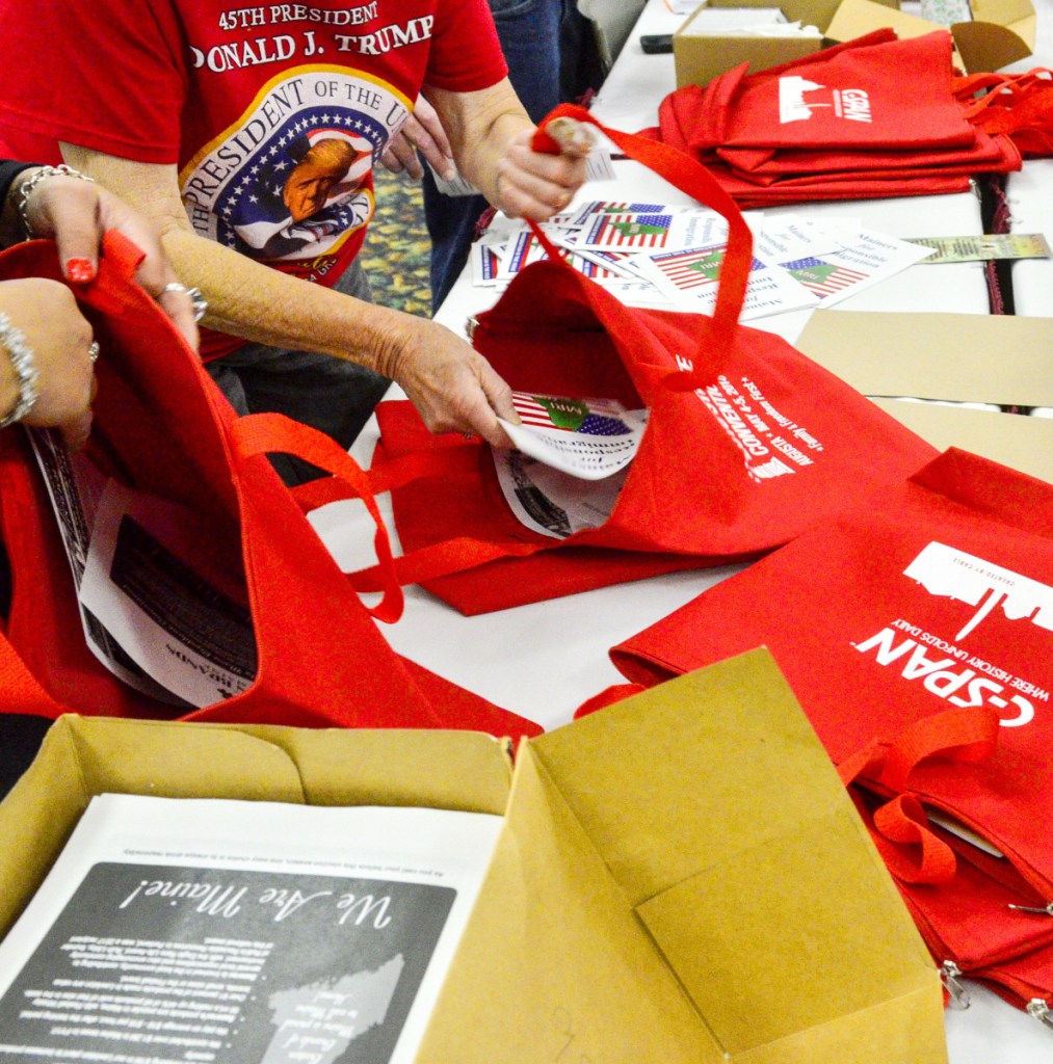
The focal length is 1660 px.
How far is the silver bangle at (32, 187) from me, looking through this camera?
approx. 1.111 meters

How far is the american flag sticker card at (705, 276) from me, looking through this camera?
approx. 1.572 meters

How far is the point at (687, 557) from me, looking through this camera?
approx. 1.204 meters

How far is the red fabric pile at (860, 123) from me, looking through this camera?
approx. 1.724 meters

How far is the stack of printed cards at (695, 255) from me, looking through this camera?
approx. 1.614 meters

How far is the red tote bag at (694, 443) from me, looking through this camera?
approx. 1.198 meters

